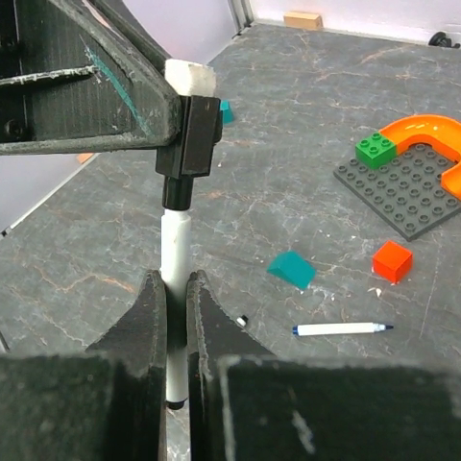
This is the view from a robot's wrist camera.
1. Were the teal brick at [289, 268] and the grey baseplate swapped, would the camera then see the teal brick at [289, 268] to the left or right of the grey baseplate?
right
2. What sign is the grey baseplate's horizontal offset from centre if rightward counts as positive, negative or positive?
positive
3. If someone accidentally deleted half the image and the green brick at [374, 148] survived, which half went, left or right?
left
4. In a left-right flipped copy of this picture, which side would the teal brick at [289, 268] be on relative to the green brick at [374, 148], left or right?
right
